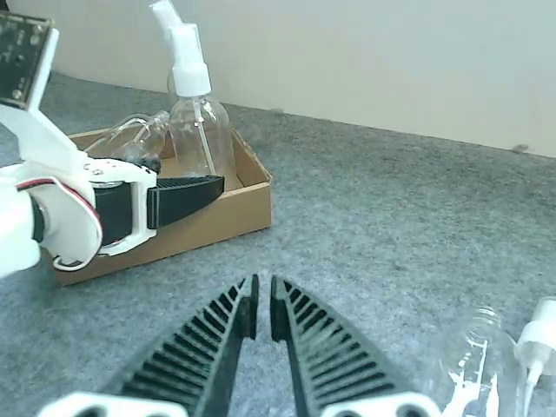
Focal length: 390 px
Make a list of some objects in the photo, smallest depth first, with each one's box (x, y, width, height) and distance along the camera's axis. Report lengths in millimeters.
1. clear plastic bottle: [425, 308, 101, 109], 207 mm
2. white spray nozzle: [170, 23, 41, 74], 242 mm
3. clear plastic bottle: [169, 23, 68, 166], 265 mm
4. cardboard box: [56, 130, 215, 155], 282 mm
5. clear plastic bottle: [85, 111, 84, 61], 349 mm

